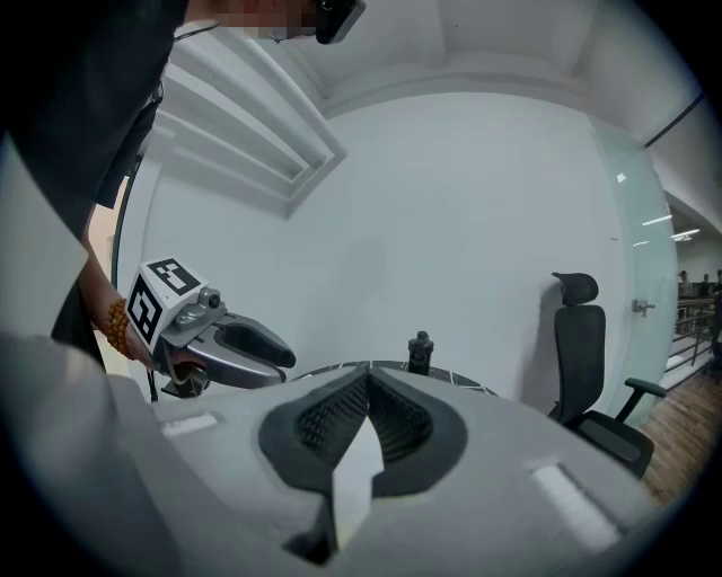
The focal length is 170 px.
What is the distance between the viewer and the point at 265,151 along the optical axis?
993 mm

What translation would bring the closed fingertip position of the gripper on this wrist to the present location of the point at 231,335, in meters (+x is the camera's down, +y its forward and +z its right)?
(0.009, 0.072, -0.157)

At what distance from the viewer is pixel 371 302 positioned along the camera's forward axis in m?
1.031

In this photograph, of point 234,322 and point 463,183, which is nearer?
point 234,322

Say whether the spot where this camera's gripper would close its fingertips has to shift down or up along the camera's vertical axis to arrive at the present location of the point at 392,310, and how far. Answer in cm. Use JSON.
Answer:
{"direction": "down", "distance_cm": 9.2}

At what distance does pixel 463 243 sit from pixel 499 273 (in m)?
0.249

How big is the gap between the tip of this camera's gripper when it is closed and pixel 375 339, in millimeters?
960

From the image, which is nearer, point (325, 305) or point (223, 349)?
point (223, 349)

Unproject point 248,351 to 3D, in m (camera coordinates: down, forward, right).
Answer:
(0.088, 0.196, -0.153)

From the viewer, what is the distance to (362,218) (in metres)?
1.055

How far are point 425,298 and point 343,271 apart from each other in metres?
0.541

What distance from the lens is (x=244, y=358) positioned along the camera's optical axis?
144 millimetres

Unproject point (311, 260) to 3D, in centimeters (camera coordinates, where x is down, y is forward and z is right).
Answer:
(-18.2, 121.1, -37.1)

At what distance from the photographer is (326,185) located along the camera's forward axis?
46.10 inches

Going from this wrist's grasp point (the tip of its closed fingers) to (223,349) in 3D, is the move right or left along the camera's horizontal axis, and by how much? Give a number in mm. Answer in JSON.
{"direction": "left", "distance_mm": 133}

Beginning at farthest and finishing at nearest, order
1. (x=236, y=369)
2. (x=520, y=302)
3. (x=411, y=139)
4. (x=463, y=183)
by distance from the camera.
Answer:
(x=411, y=139) → (x=463, y=183) → (x=520, y=302) → (x=236, y=369)

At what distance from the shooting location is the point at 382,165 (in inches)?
39.27

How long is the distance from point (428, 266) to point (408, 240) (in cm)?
18.5

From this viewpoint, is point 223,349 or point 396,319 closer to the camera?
point 223,349

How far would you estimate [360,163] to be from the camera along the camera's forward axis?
1063mm

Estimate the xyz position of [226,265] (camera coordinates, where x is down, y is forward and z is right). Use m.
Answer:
(-0.127, 0.893, -0.849)

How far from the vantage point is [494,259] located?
2.511ft

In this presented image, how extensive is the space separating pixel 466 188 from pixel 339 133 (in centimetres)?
112.5

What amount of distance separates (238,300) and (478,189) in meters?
1.622

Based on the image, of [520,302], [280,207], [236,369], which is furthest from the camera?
[280,207]

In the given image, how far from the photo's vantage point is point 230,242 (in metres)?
0.911

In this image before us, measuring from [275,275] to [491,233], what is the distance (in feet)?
4.905
